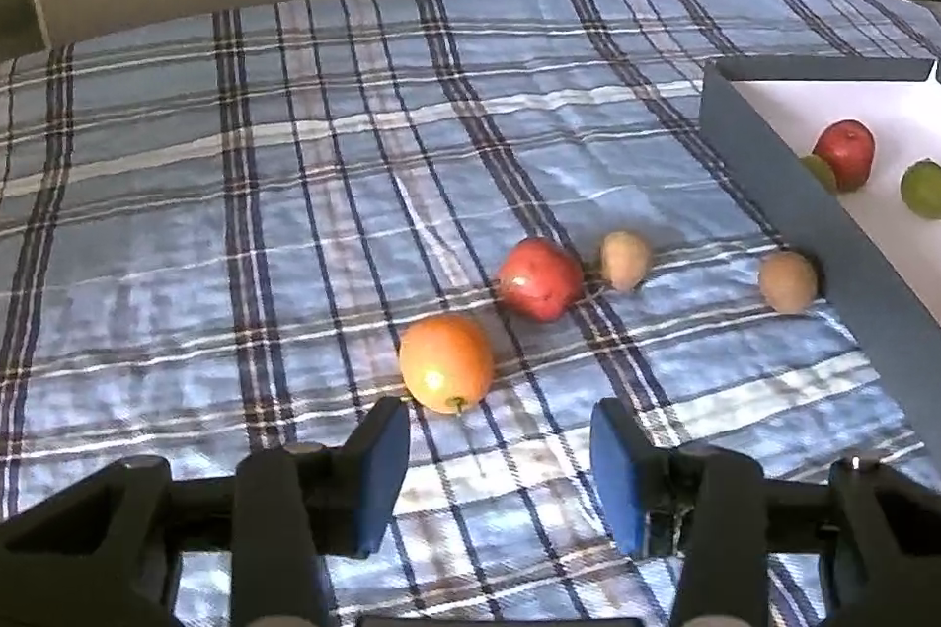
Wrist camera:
**Question:** Is the plaid cloth at (x=176, y=241) more or less of a hazard to an arm working on the right side of the view than to one on the left?
**Answer:** Less

**Question:** Imagine wiping the image blank with a sideways stroke beginning at the left border. Does the plaid cloth at (x=176, y=241) vanish ahead of the centre point?
**Answer:** Yes

